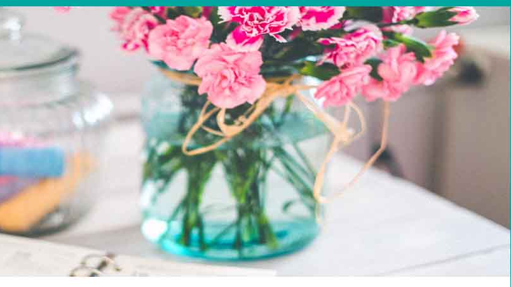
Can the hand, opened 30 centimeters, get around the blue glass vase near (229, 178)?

Yes.

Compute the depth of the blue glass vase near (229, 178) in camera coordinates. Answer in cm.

Somewhere near 78.6 centimeters.

